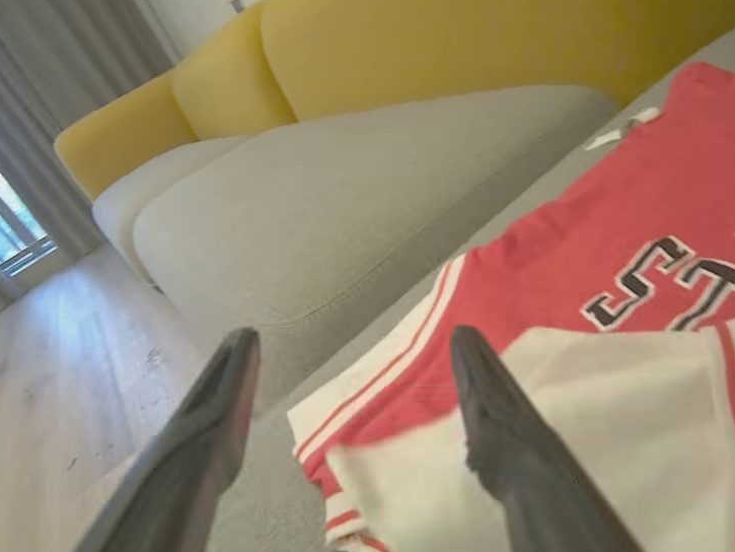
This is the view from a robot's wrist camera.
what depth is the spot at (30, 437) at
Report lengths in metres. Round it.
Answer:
1.29 m.
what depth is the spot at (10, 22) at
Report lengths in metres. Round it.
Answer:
2.74 m.
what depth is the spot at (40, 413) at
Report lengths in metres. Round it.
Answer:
1.40 m.
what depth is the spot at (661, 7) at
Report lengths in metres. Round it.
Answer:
0.61 m.
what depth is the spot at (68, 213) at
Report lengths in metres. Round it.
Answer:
3.05 m.
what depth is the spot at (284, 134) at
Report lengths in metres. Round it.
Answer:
1.18 m.
